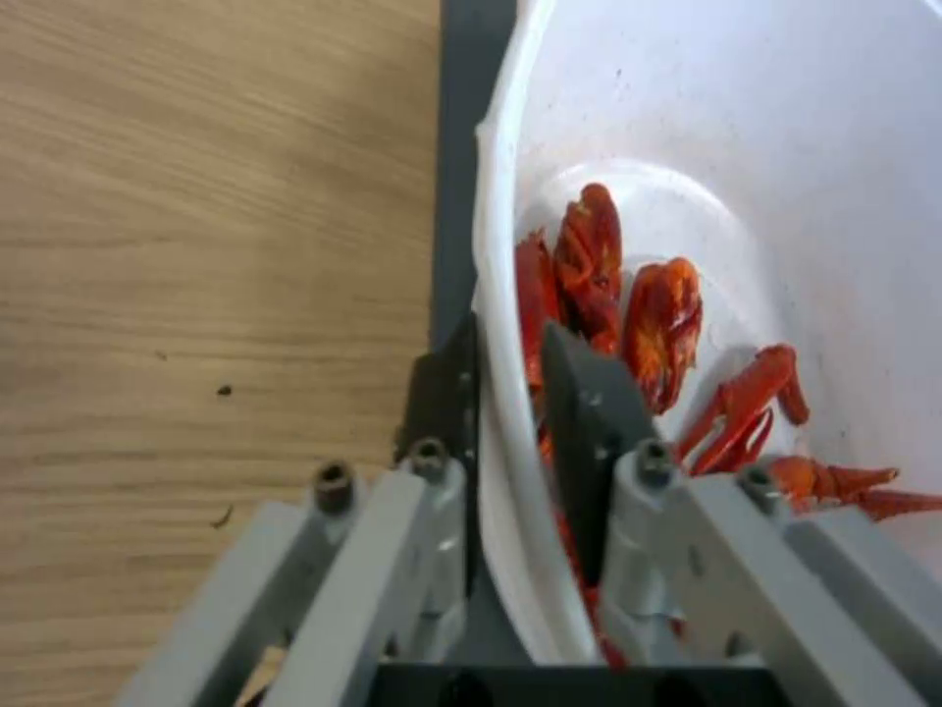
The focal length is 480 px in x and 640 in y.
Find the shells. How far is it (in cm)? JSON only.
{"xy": [664, 329], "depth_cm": 17.4}
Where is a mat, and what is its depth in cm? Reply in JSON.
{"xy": [459, 148], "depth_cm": 20.1}
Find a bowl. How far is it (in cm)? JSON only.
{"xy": [747, 148], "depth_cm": 18.9}
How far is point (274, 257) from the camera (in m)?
0.165
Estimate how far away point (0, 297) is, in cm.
13.8
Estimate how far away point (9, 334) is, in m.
0.136
